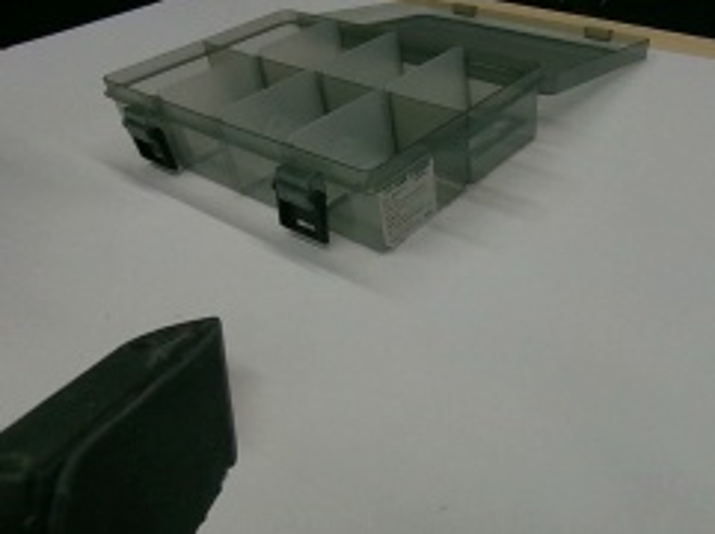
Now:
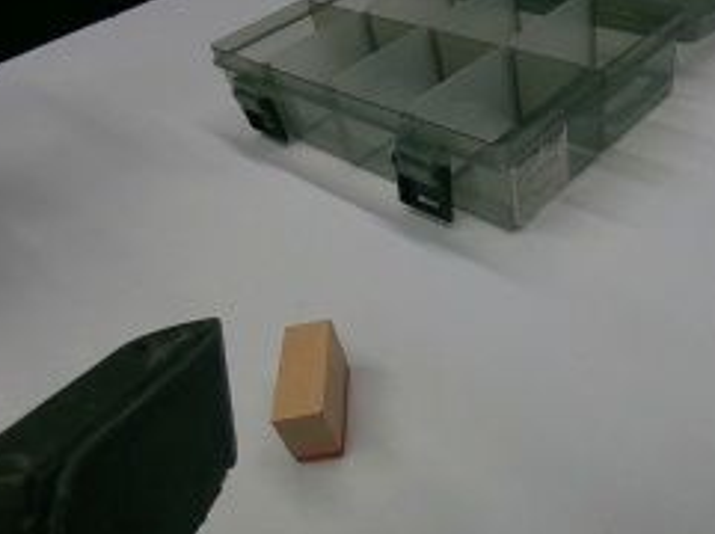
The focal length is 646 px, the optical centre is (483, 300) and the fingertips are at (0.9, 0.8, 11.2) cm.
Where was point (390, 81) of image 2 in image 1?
[276, 116]
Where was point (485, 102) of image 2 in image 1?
[363, 137]
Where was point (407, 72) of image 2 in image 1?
[294, 109]
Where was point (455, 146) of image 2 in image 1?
[330, 173]
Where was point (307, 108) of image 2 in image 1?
[196, 139]
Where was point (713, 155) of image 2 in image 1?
[572, 193]
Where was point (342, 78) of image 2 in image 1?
[229, 111]
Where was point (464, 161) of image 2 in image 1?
[342, 190]
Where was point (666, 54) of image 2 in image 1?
[526, 103]
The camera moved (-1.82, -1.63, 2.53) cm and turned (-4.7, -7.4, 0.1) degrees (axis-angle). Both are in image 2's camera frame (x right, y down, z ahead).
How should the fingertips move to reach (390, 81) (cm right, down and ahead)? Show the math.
Match in image 1: (276, 116)
Lens distortion: small
With the camera's turn undone = (276, 116) rotated by (4.7, 7.4, -0.1) degrees = (360, 65)
Shift in x = 360 − 390 = -30 px
Pixels from centre = 360 − 483 = -123 px
Depth = (focal length × move right − pixels from centre × move ahead) ÷ shift = (646 × (-1.82) − (-123) × 2.53) ÷ (-30) = (-1175.72 − (-311.19)) ÷ (-30) = -864.53 ÷ (-30) = 28.8 cm
Right of the camera = (x − centre x) × depth ÷ focal length = (390 − 483) × 28.8 ÷ 646 = -4.1 cm
Down from the camera = (y − centre y) × depth ÷ focal length = (81 − 300) × 28.8 ÷ 646 = -9.8 cm
Offset = (right, down, depth) − fingertips = (-4.1, -9.8, 28.8) − (0.9, 0.8, 11.2) = (-5.0, -10.6, 17.6) cm
Would closing now pinch that exact spot? no
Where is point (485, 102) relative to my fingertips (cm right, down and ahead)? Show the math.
Match in image 1: (363, 137)
Lens distortion: small
With the camera's turn undone = (363, 137) rotated by (4.7, 7.4, -0.1) degrees = (446, 82)
Shift in x = 446 − 485 = -39 px
Pixels from centre = 446 − 483 = -37 px
Depth = (focal length × move right − pixels from centre × move ahead) ÷ shift = (646 × (-1.82) − (-37) × 2.53) ÷ (-39) = (-1175.72 − (-93.61)) ÷ (-39) = -1082.11 ÷ (-39) = 27.7 cm
Right of the camera = (x − centre x) × depth ÷ focal length = (485 − 483) × 27.7 ÷ 646 = 0.1 cm
Down from the camera = (y − centre y) × depth ÷ focal length = (102 − 300) × 27.7 ÷ 646 = -8.5 cm
Offset = (right, down, depth) − fingertips = (0.1, -8.5, 27.7) − (0.9, 0.8, 11.2) = (-0.8, -9.3, 16.5) cm
Would closing now pinch that exact spot? no
